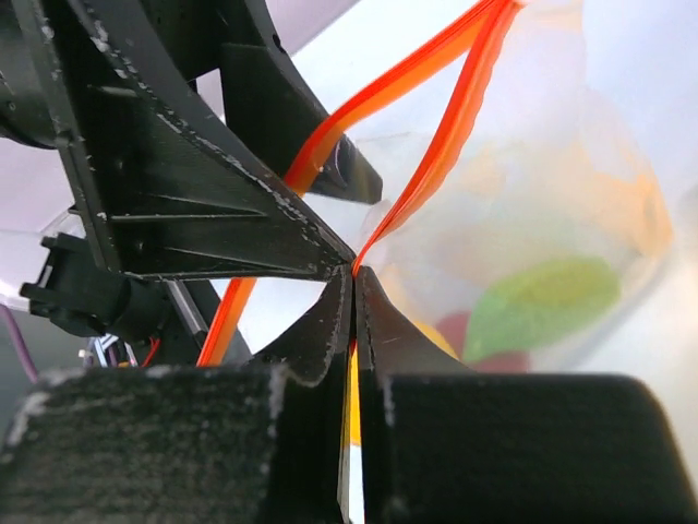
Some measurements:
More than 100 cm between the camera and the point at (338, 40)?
No

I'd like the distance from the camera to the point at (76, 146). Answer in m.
0.135 m

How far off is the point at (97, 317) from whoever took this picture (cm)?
41.2 cm

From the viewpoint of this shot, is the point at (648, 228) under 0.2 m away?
No

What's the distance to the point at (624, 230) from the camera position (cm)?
38.6 cm

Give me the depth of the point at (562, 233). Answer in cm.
40.7 cm

